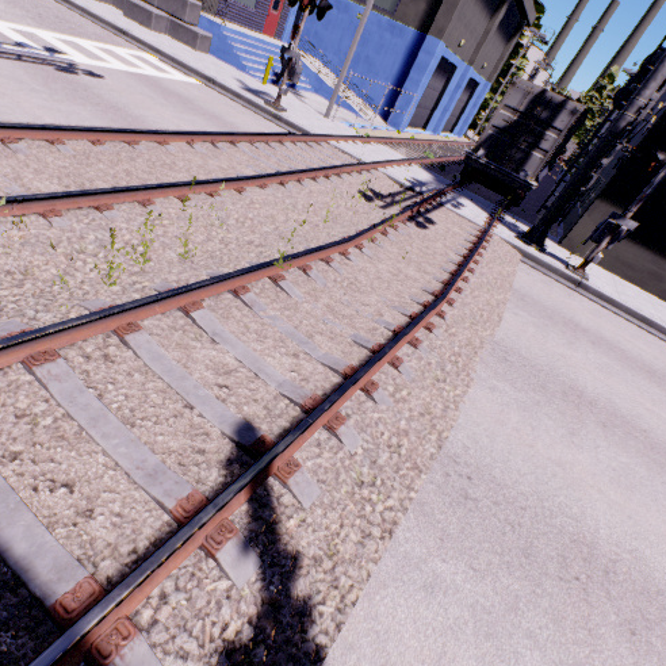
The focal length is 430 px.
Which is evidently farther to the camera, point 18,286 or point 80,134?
point 80,134

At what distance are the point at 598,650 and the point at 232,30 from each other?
2617 cm

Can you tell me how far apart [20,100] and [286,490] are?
9.46 meters

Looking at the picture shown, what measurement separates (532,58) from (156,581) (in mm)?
79375

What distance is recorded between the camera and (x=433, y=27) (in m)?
25.6

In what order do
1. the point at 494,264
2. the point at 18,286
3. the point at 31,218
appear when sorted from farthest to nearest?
the point at 494,264, the point at 31,218, the point at 18,286

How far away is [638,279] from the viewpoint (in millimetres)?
16765

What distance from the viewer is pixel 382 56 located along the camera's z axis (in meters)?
27.6

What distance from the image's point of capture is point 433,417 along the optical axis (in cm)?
550

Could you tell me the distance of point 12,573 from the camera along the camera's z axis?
2.28 meters

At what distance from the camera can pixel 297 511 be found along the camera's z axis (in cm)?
346

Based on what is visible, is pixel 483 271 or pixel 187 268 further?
pixel 483 271

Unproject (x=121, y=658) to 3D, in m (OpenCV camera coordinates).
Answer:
(-1.12, 1.72, 2.16)

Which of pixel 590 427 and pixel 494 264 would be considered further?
pixel 494 264

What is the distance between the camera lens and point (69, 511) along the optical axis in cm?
267

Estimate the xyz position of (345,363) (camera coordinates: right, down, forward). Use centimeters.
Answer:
(14, 38, 534)

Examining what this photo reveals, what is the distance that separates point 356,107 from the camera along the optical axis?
87.1ft

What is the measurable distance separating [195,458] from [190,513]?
1.88ft

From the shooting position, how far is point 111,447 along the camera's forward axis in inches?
123

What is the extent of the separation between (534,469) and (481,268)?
647cm

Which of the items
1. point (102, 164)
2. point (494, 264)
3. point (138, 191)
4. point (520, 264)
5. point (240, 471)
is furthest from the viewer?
point (520, 264)

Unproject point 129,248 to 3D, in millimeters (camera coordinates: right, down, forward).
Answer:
(-2678, -1104, 5477)

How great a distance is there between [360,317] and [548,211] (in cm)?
1118
